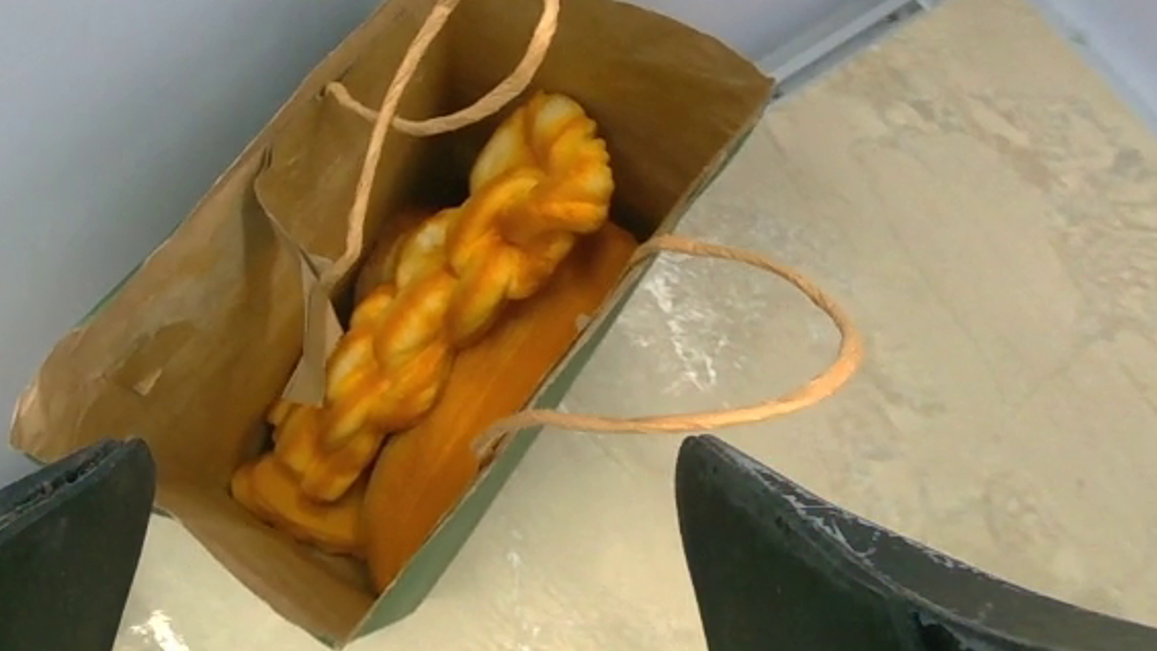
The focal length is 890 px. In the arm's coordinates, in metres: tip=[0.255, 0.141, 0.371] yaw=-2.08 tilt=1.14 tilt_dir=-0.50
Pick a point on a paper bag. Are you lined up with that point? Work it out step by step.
Paper bag: pixel (168, 371)
Going straight down, the gripper lands at: (450, 538)
Gap right in the picture ≈ -0.093 m
Gap up in the picture ≈ 0.046 m
Picture right, in the arm's axes = (cos(yaw), sin(yaw)) = (cos(-2.08), sin(-2.08)) = (-0.487, -0.873)
Picture up, in the arm's axes = (-sin(yaw), cos(yaw)) = (0.873, -0.487)
Move = gap right × picture right + gap up × picture up = -0.093 × (-0.487, -0.873) + 0.046 × (0.873, -0.487) = (0.085, 0.059) m
New position = tip + move = (0.255, 0.141) + (0.085, 0.059) = (0.340, 0.200) m
Length of the move = √(0.085² + 0.059²) = 0.103 m
Lined up (within 0.02 m)? 0.103 ≥ 0.02, so no
